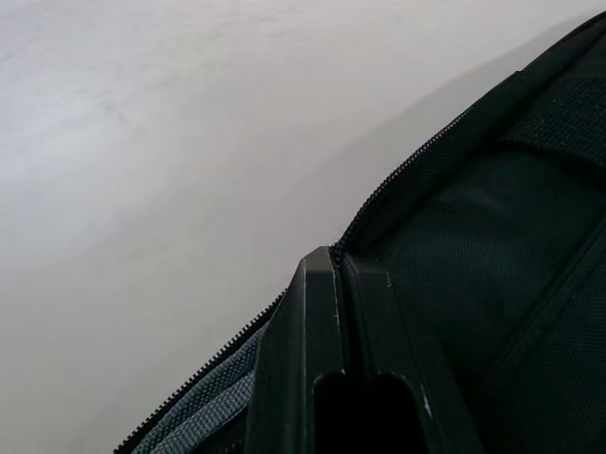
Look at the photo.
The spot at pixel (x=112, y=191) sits 143 mm from the camera.
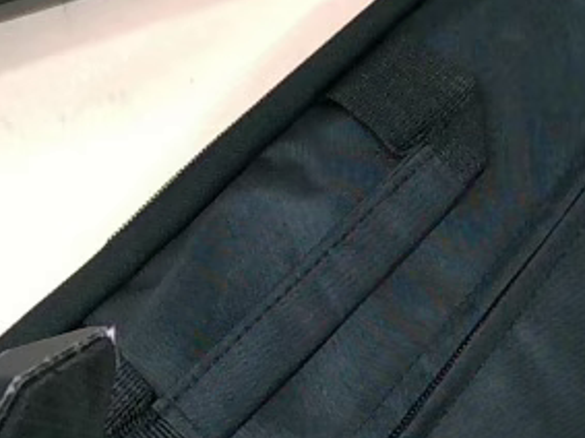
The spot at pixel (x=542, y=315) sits 235 mm from the camera.
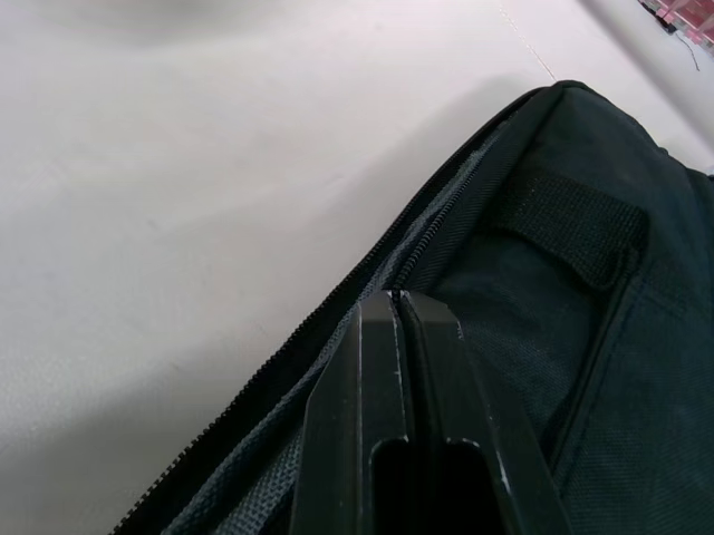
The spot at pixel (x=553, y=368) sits 109 mm from the camera.
